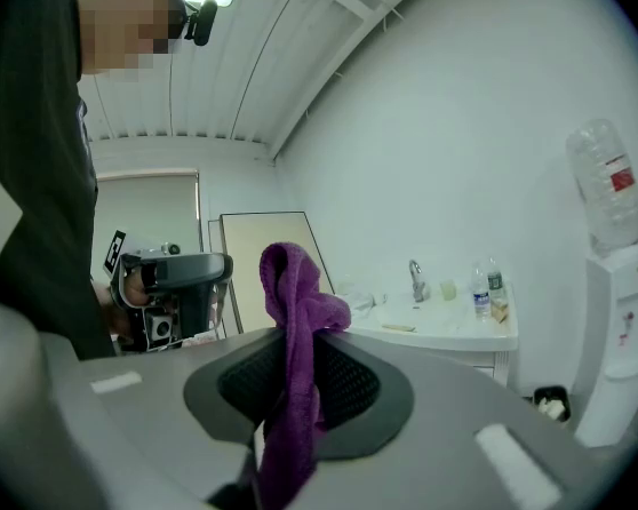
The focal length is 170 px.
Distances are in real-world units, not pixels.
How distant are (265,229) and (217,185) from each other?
31.50 inches

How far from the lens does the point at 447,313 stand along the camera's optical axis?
2.555 feet

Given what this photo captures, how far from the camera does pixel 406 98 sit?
0.812 metres

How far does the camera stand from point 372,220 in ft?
4.017

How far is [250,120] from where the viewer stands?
5.020 ft

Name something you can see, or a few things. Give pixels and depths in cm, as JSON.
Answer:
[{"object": "purple cloth", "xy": [292, 333], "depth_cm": 9.4}]

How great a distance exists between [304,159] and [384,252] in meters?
1.306

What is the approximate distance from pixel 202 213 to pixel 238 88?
127.9 centimetres

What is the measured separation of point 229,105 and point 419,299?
232.4 centimetres

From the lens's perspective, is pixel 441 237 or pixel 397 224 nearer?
pixel 441 237

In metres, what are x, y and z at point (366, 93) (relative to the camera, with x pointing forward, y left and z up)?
(1.006, -0.392, 1.245)

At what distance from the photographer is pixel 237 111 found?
1.349 metres

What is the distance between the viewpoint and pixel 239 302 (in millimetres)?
1212

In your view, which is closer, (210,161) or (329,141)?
(329,141)

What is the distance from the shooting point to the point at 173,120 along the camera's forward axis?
43.95 inches

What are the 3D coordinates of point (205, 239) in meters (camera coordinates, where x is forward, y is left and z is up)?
(1.442, 1.080, 0.137)

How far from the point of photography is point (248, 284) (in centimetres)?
130.1
